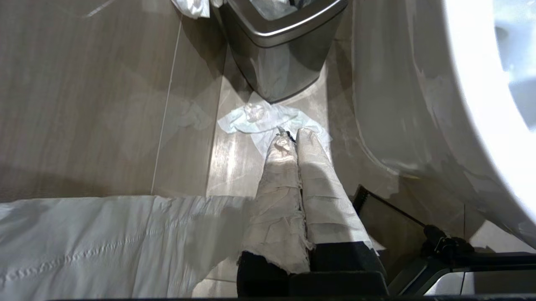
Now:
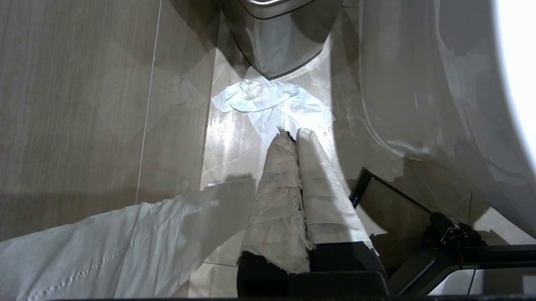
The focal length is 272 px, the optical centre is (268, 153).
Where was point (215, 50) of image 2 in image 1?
[222, 78]
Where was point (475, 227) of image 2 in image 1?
[470, 243]
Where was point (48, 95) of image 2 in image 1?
[92, 105]
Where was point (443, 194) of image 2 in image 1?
[437, 210]
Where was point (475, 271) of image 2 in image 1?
[464, 273]
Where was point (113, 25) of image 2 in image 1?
[142, 52]
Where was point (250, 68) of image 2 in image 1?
[253, 93]
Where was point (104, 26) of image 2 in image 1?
[135, 53]
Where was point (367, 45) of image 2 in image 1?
[359, 73]
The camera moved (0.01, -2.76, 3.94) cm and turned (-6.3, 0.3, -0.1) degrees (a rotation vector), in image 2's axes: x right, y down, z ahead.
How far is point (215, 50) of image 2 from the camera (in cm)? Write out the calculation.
In image 1: (222, 78)
Lens distortion: small
With the camera's turn undone = (222, 78) rotated by (6.3, -0.3, 0.1) degrees = (219, 45)
Disparity in y = 45 - 50 = -5 px, too small to triangulate
Estimated depth ≈ 61.2 cm
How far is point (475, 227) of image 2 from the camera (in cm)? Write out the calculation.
In image 1: (470, 243)
Lens distortion: small
With the camera's turn undone = (470, 243) rotated by (6.3, -0.3, 0.1) degrees = (462, 211)
Disparity in y = 211 - 227 = -16 px
Pixels from centre = 211 - 153 = 58 px
Depth = (focal length × move down - pixels from centre × move ahead) / disparity = (272 × (-2.76) - 58 × 3.94) / (-16) = (-750.72 - 228.52) / (-16) = -979.24 / (-16) = 61.2 cm
